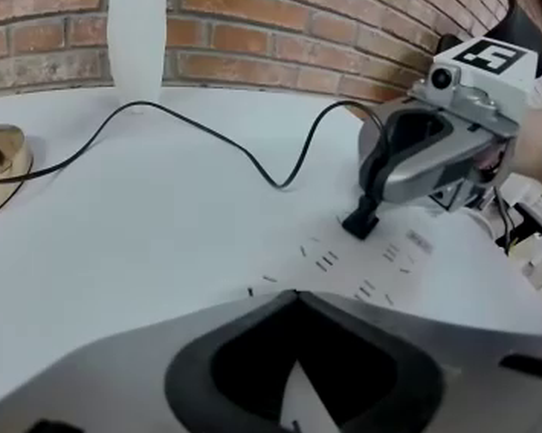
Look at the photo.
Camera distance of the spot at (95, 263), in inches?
About 5.7 in
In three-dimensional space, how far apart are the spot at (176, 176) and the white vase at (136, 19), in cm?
About 19.5 cm
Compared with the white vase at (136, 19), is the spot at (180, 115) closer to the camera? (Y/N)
N
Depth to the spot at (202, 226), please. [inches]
About 7.1 in
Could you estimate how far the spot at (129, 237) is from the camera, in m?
About 0.163 m
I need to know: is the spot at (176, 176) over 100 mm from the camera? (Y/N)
Y
